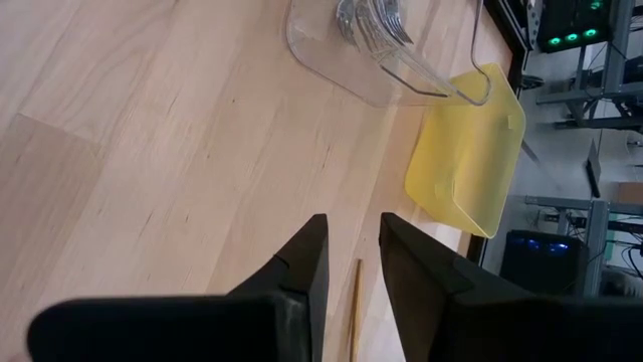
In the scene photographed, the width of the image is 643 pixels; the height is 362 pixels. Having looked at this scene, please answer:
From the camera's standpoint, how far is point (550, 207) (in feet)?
9.071

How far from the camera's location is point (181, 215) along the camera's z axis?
229 millimetres

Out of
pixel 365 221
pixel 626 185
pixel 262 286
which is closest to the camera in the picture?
pixel 262 286

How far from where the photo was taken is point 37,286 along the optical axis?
0.181m

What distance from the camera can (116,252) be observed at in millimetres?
204

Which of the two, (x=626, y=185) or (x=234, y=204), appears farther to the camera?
(x=626, y=185)

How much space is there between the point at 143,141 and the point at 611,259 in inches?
132.90

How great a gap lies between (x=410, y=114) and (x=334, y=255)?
19.2 cm

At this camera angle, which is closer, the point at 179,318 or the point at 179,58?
the point at 179,318

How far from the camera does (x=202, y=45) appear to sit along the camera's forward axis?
0.232m

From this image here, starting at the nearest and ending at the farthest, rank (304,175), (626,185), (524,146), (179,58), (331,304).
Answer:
(179,58) < (304,175) < (331,304) < (524,146) < (626,185)

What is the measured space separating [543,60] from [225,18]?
3.441 m

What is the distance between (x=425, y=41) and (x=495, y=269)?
2524mm

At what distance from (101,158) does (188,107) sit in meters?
0.064

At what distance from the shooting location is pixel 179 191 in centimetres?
22.7

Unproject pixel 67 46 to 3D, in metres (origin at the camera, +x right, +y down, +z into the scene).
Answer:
(-0.145, -0.076, 0.185)

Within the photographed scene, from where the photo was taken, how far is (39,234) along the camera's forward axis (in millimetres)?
181

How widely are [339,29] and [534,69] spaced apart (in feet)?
10.383

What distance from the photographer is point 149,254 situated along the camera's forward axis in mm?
216

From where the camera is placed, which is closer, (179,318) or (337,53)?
(179,318)

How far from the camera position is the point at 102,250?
0.200 meters

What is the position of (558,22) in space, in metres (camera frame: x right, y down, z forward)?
(2.008, -1.315, 2.719)

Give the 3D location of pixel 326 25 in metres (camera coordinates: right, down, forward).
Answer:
(0.006, -0.143, 0.302)
